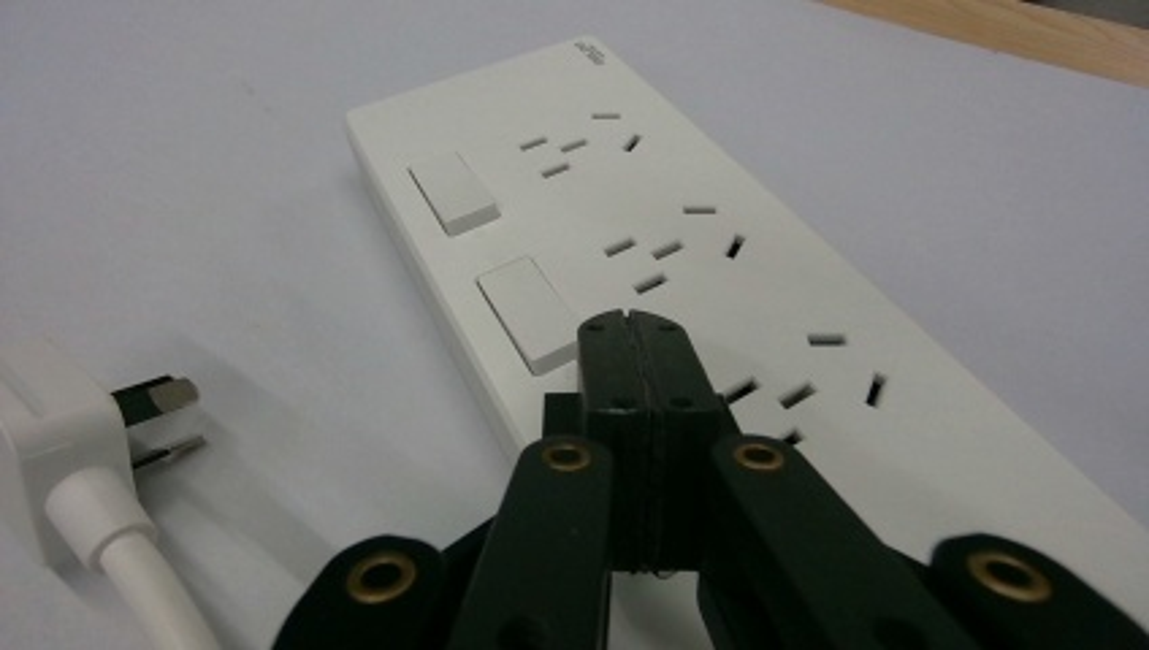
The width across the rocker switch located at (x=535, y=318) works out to 13 millimeters.
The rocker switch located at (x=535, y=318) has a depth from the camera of 124 millimeters.
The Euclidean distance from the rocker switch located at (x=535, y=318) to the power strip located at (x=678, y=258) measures 36 millimeters.
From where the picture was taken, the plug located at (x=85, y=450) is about 104 millimeters away.
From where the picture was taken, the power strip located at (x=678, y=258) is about 133 millimeters away.
